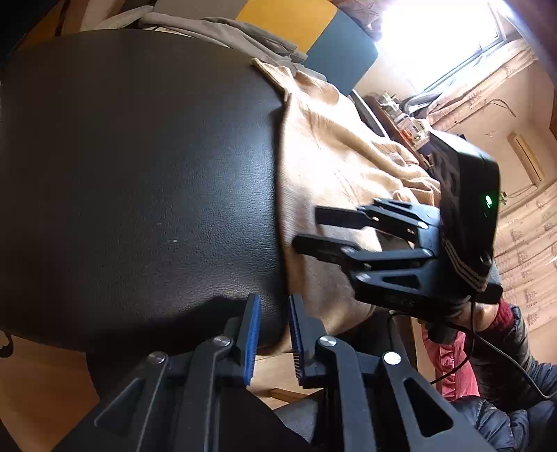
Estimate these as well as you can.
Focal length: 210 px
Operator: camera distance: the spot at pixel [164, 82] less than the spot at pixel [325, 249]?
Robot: no
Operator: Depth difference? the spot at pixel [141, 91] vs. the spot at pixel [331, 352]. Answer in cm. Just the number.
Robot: 10.6
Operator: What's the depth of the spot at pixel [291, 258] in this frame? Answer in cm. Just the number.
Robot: 17.8
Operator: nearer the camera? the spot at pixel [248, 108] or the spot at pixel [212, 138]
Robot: spot at pixel [212, 138]
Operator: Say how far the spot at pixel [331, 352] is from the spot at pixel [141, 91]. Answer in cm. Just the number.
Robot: 31.5
